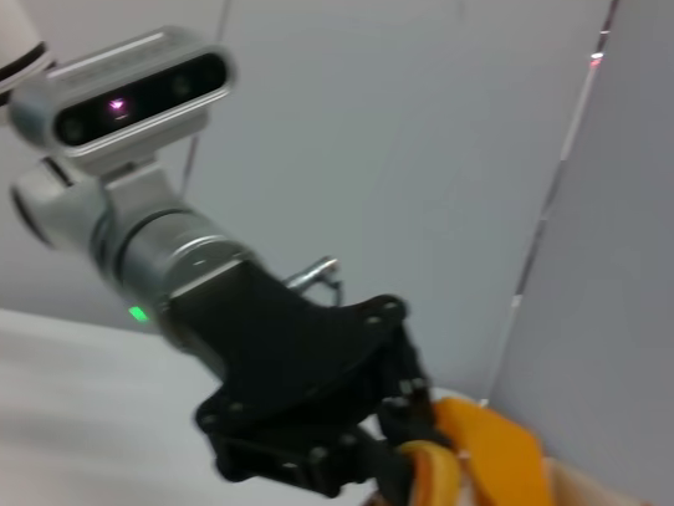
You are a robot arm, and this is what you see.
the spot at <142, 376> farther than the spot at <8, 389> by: 10 centimetres
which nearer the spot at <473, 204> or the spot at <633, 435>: the spot at <633, 435>
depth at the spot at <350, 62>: 84 centimetres
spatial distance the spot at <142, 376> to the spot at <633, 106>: 60 centimetres
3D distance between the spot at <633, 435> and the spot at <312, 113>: 48 centimetres
